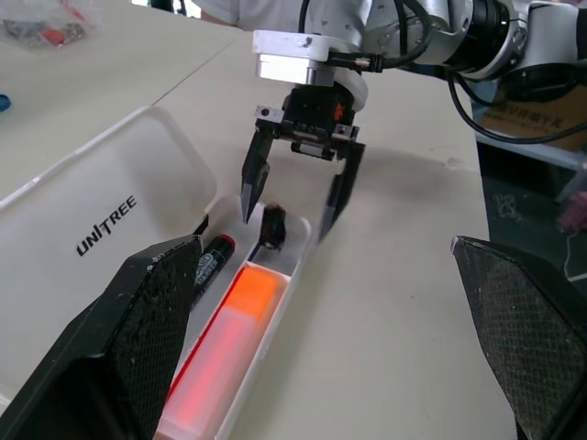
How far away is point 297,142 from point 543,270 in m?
0.234

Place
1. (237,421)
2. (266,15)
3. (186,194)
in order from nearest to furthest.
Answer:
(237,421) < (186,194) < (266,15)

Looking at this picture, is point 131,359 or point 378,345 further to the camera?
point 378,345

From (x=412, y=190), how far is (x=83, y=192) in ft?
0.972

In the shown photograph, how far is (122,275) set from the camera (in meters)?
0.071

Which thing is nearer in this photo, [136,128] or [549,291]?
[549,291]

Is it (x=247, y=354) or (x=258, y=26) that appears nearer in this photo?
(x=247, y=354)

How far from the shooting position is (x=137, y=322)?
0.210 ft

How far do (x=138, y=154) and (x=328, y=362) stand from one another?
0.190 metres

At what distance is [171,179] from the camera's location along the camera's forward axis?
0.270 meters

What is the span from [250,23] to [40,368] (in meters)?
0.940

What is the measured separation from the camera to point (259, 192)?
0.954 feet

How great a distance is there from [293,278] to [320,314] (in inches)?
1.26

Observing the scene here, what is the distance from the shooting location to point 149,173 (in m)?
0.254

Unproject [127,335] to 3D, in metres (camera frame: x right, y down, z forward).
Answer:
(-0.028, 0.019, 0.061)

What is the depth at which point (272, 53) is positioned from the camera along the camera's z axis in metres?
0.220

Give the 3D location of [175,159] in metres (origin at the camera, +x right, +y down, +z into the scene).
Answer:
(-0.089, -0.047, 0.276)

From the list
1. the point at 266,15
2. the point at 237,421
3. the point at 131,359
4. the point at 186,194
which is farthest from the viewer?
the point at 266,15

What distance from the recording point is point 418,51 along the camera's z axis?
0.250m

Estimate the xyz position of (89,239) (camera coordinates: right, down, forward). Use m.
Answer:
(-0.120, 0.011, 0.213)

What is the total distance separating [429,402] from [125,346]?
22.0cm

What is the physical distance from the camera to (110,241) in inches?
8.81

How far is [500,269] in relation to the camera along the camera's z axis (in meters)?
0.079
